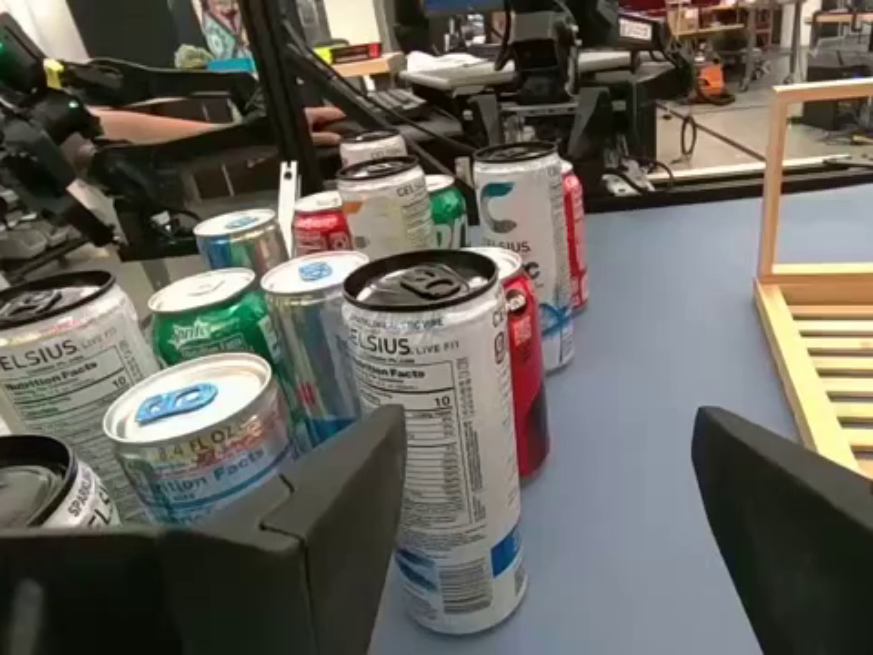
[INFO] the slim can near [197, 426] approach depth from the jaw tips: 0.07 meters
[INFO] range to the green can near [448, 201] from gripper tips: 0.38 meters
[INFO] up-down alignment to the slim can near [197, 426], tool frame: Down by 0.04 meters
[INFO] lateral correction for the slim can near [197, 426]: Left
